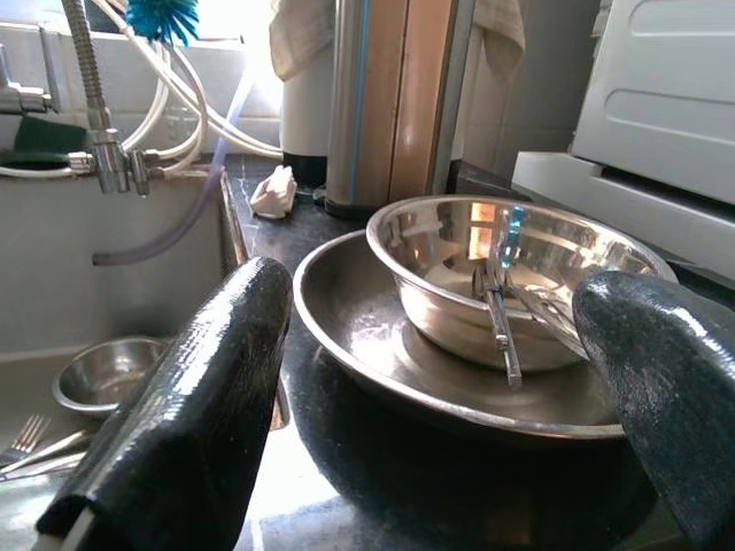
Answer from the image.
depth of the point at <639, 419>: 8.0 cm
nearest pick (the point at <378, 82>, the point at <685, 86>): the point at <378, 82>
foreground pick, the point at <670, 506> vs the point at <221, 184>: the point at <670, 506>
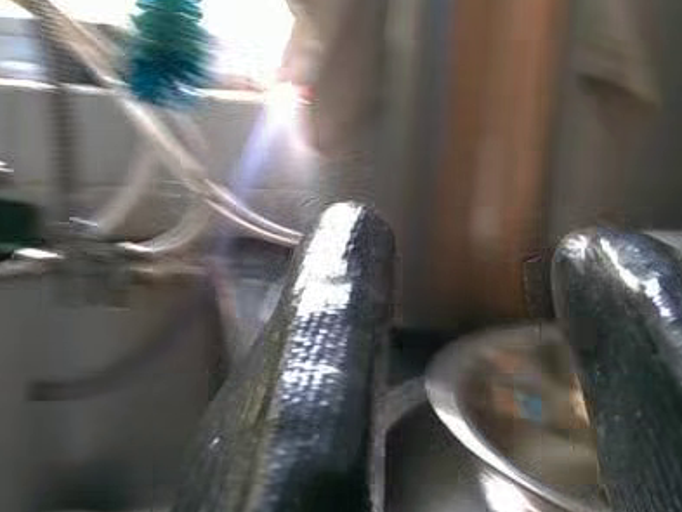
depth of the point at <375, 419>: 6.3 cm
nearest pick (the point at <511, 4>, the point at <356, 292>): the point at <356, 292>
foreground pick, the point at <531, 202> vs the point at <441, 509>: the point at <441, 509>
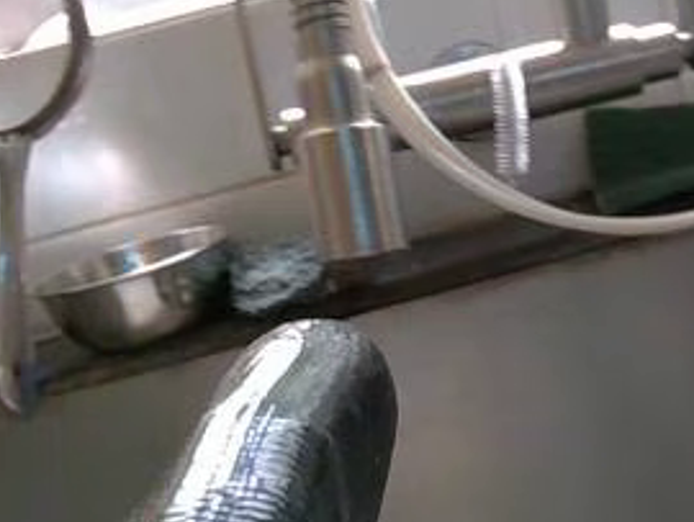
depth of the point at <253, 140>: 47.9 cm
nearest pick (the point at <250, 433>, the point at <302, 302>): the point at <250, 433>
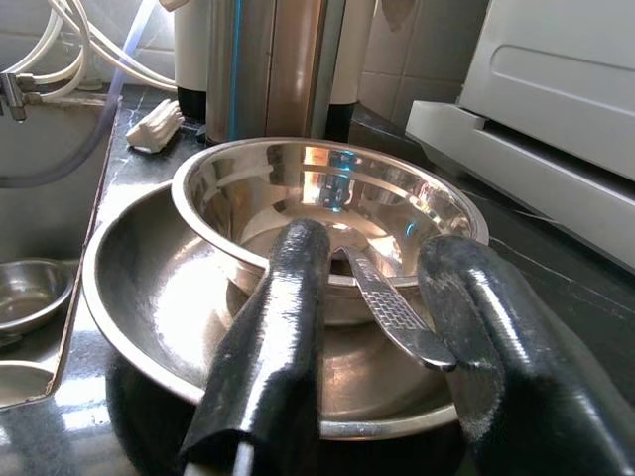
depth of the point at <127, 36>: 45.4 cm
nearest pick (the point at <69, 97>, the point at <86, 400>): the point at <86, 400>
